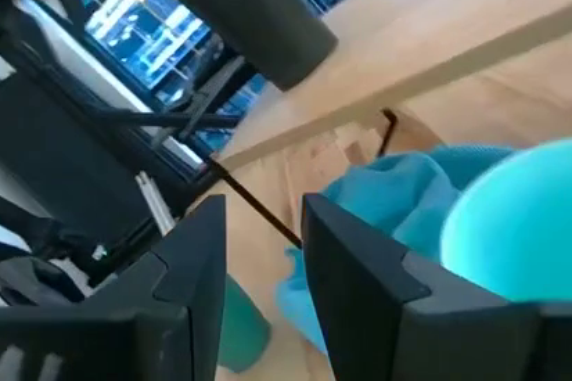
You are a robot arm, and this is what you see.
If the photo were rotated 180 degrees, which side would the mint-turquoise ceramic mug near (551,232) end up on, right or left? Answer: left
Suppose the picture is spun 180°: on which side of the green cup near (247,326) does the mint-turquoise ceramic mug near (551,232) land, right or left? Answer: left
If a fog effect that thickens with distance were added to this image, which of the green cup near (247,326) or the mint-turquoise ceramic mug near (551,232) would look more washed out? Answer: the green cup
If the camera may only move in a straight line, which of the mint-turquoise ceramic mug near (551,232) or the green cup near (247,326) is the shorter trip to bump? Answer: the mint-turquoise ceramic mug
